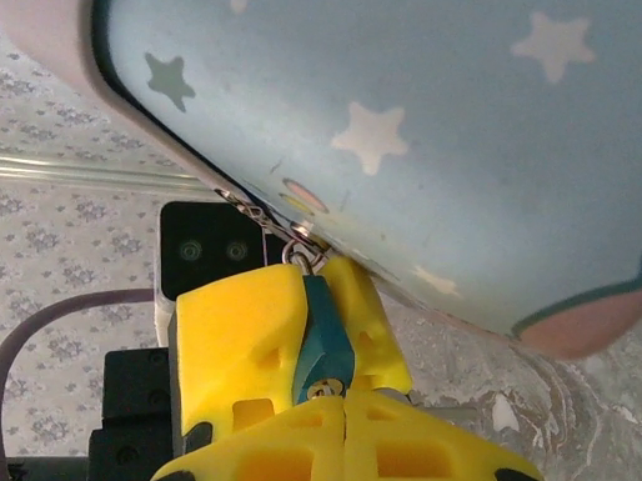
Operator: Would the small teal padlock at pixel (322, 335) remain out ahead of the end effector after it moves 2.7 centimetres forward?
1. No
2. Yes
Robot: 1
